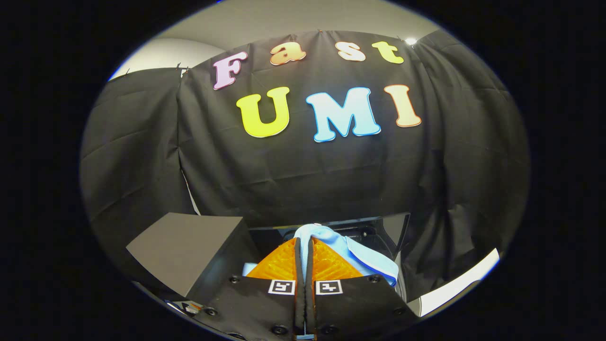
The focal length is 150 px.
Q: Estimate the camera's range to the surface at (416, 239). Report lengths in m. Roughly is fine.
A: 0.90 metres
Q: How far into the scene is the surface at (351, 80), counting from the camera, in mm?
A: 667 millimetres
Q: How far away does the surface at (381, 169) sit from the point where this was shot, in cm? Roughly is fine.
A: 78 centimetres
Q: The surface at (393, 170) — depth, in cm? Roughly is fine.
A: 77 centimetres
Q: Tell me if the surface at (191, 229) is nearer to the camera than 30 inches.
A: Yes
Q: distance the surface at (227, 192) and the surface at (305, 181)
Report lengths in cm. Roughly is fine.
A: 50 centimetres
